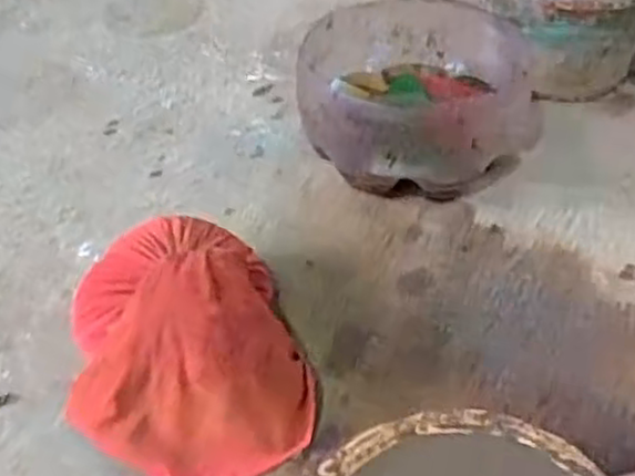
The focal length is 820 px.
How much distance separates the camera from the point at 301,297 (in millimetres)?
753

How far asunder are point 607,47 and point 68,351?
25.71 inches

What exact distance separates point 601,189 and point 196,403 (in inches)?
19.10

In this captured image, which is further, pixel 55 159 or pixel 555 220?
pixel 55 159

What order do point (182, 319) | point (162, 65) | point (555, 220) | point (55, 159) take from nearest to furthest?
point (182, 319) < point (555, 220) < point (55, 159) < point (162, 65)

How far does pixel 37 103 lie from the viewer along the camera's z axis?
998 mm

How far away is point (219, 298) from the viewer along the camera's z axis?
0.636 metres

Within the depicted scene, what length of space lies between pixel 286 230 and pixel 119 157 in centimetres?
24.4

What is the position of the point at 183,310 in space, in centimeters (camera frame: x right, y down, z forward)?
(-10.1, 5.4, 62.7)

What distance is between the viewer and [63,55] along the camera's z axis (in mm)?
1073

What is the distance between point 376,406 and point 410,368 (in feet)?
0.149

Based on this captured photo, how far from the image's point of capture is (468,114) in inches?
30.20

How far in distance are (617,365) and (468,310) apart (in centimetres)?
13.3

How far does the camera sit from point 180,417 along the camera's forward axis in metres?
0.619

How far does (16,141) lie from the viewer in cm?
94.9

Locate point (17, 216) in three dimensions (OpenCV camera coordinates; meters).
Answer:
(-0.308, -0.023, 0.850)

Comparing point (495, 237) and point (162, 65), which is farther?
point (162, 65)

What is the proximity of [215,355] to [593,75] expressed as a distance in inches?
23.13

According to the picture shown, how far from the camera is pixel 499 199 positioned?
0.838 meters

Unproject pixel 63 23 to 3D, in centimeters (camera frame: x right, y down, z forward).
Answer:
(-36.1, -30.5, 116.0)

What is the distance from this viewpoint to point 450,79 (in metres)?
0.944

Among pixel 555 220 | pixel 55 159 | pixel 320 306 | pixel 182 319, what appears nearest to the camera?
pixel 182 319

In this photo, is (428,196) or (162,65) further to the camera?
(162,65)
